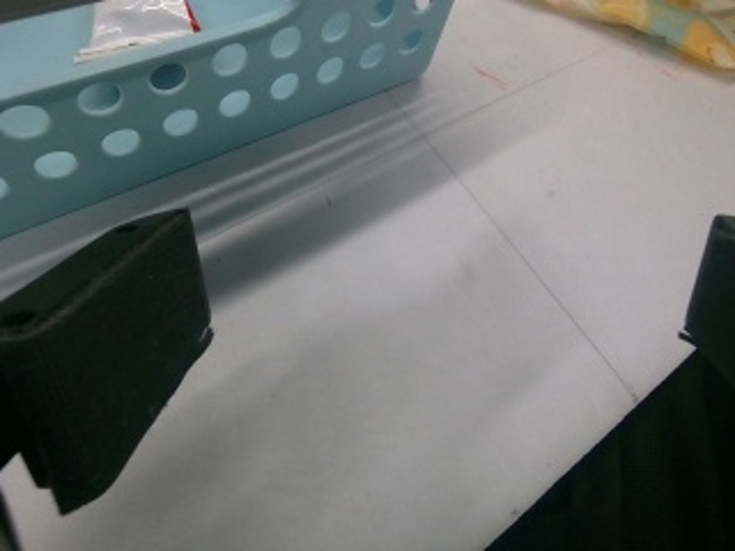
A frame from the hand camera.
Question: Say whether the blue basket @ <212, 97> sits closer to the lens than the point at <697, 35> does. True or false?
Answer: true

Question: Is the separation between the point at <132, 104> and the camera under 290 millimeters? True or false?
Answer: true

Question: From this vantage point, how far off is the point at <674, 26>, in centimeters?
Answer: 19.9 centimeters

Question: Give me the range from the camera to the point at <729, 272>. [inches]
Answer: 2.8 inches

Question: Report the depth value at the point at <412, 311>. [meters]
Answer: 0.143 meters

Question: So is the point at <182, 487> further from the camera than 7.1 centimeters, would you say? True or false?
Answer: true

